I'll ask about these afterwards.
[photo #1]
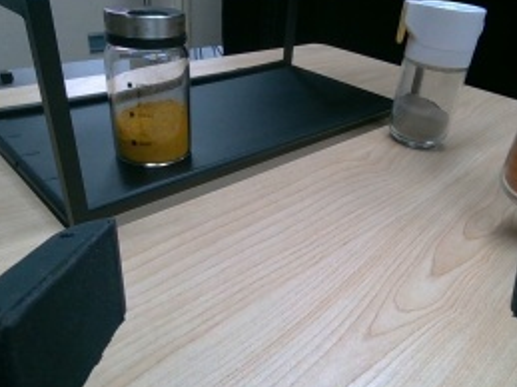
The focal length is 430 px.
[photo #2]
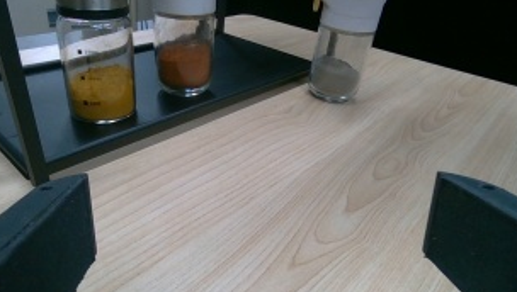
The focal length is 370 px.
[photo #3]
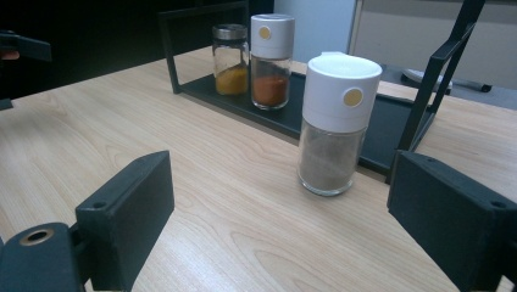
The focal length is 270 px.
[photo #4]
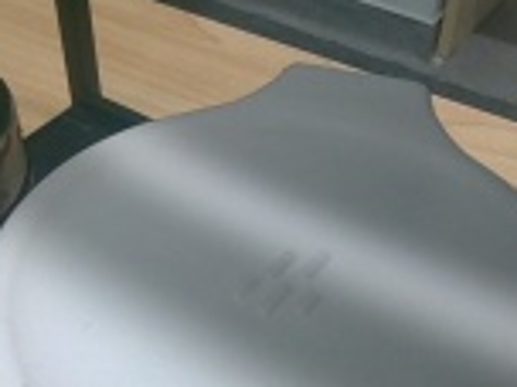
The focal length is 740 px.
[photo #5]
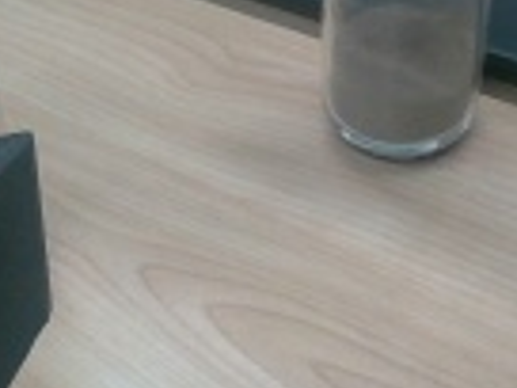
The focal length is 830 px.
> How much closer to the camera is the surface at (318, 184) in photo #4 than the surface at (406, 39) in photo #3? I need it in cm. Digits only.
136.5
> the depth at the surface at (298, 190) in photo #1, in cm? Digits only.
33.8
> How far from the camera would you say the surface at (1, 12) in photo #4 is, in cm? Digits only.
43.3
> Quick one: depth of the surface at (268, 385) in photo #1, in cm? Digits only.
18.7
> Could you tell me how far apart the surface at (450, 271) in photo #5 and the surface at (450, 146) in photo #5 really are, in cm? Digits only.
6.4
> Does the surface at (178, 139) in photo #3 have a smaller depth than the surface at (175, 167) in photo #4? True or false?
False.
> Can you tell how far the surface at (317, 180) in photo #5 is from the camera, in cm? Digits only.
31.4
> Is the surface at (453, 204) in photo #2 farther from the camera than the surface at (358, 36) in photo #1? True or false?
False.
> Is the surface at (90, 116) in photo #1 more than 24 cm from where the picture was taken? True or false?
True.
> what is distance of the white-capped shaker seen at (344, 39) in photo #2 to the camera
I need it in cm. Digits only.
39.9
